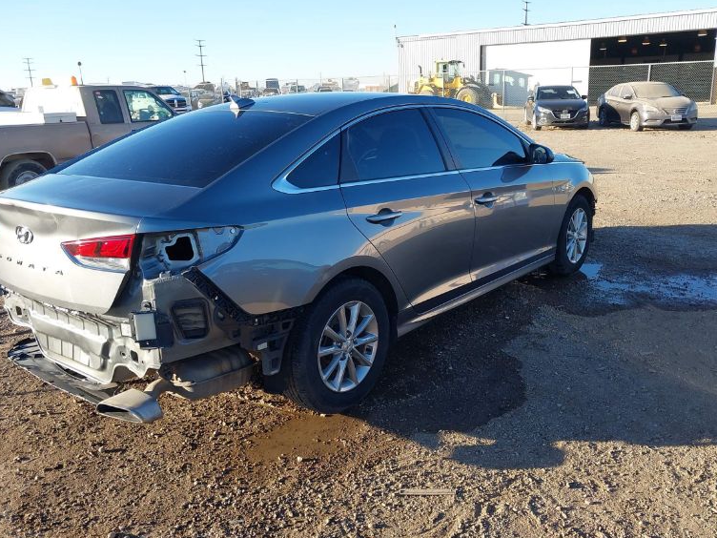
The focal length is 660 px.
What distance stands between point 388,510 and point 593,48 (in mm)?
47484

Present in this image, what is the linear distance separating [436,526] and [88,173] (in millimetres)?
2628

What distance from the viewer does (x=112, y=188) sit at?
3.33 m

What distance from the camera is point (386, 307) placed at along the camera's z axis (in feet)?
13.3

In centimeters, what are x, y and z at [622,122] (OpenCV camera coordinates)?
(903, -501, 2277)

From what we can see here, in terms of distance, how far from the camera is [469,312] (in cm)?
543

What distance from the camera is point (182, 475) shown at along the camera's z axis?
129 inches

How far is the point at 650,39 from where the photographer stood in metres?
46.6

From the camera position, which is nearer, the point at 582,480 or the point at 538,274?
the point at 582,480

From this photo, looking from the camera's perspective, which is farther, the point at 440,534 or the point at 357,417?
the point at 357,417

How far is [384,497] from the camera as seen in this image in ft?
10.1

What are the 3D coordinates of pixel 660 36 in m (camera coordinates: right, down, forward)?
(20.41, -15.70, 45.11)

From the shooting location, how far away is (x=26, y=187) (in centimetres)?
360

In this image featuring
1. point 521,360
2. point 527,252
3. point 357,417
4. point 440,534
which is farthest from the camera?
point 527,252

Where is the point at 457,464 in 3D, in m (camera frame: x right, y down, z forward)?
(0.50, 0.99, 3.33)

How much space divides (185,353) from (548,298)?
3711 millimetres

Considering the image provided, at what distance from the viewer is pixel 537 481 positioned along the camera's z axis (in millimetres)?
3186

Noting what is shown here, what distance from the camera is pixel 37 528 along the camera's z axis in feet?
9.40

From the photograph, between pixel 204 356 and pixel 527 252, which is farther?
pixel 527 252

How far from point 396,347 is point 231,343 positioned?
5.98ft

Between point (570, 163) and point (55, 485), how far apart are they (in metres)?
4.92

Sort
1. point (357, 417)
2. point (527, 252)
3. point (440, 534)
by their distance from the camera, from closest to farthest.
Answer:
point (440, 534)
point (357, 417)
point (527, 252)

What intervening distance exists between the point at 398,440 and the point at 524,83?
1638 inches
